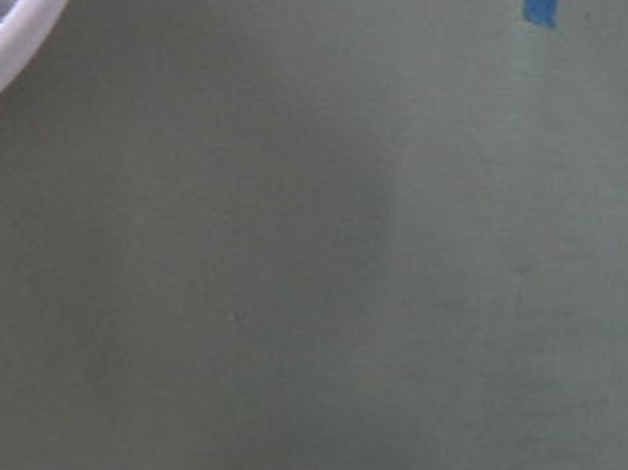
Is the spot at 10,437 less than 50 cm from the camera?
Yes

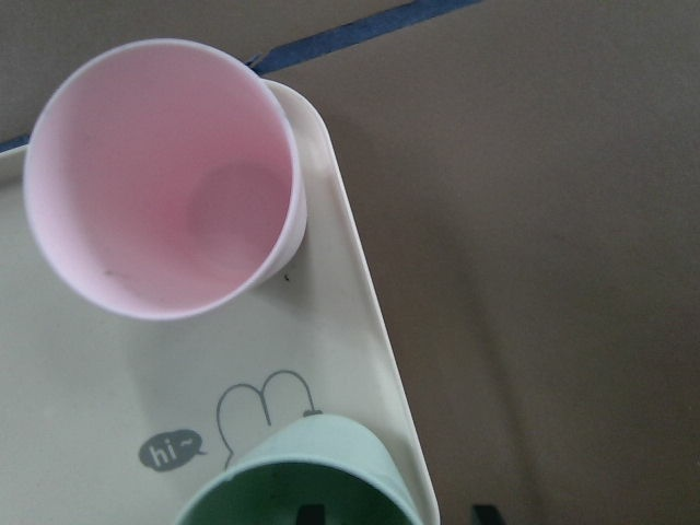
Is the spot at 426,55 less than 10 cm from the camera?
No

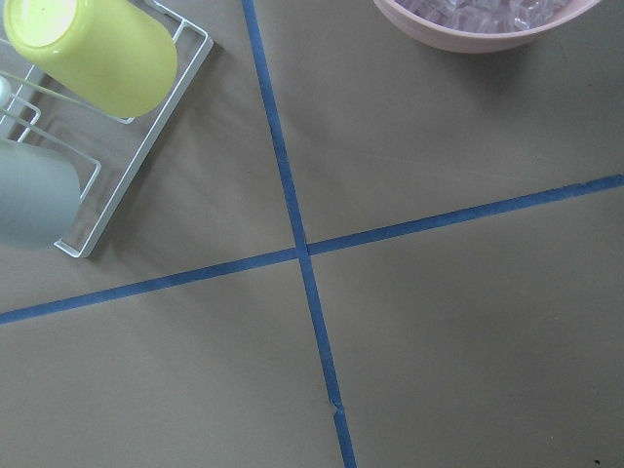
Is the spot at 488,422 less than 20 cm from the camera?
No

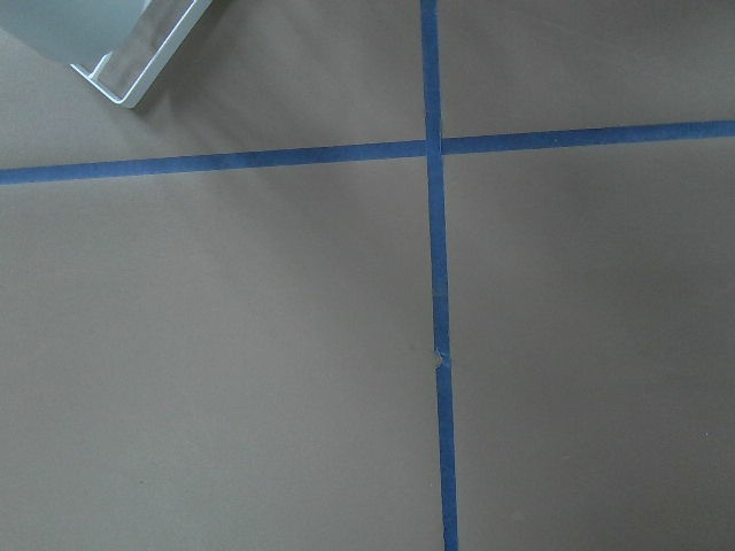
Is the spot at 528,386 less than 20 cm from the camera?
No

